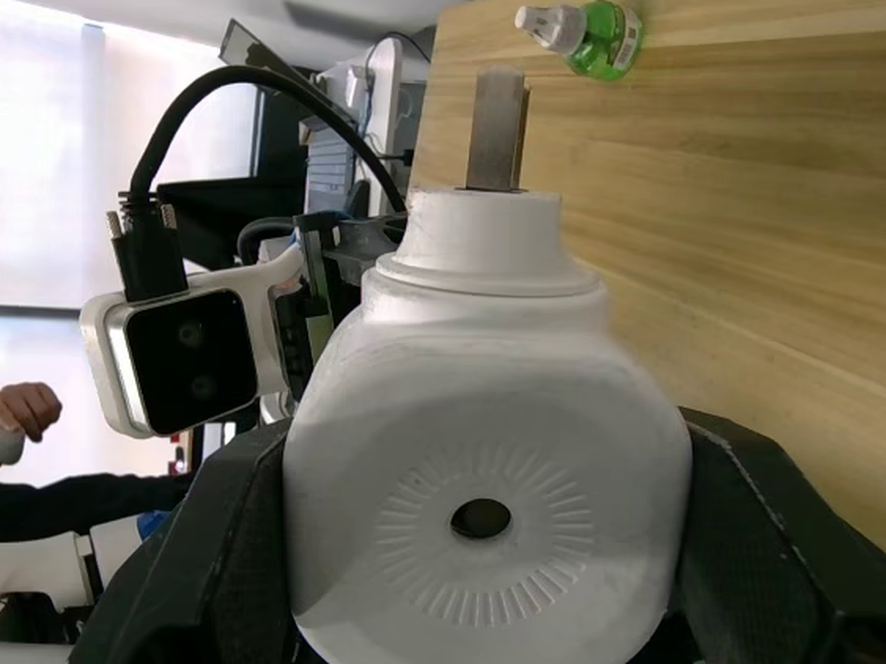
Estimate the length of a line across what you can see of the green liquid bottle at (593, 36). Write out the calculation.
Physical size ≈ 8.0 cm
Opposite edges: (516, 18), (638, 48)
Size in the image = sqrt((638 - 516)^2 + (48 - 18)^2) = 126 px
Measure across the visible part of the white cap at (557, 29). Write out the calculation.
Physical size ≈ 3.8 cm
Opposite edges: (526, 29), (586, 29)
Size in the image = 586 - 526 = 60 px
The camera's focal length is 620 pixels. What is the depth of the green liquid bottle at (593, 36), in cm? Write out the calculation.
Distance = focal length * physical size / size in the image = 620 * 8.0 / 126 = 39.4 cm
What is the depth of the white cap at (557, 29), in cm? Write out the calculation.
Distance = focal length * physical size / size in the image = 620 * 3.8 / 60 = 39.3 cm
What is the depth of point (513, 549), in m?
0.086
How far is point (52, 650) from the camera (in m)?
0.309
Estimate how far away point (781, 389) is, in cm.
28.8
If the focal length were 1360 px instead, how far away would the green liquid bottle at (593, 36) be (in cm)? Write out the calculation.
Distance = focal length * physical size / size in the image = 1360 * 8.0 / 126 = 86.3 cm
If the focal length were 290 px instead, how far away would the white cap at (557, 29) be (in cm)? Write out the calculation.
Distance = focal length * physical size / size in the image = 290 * 3.8 / 60 = 18.4 cm
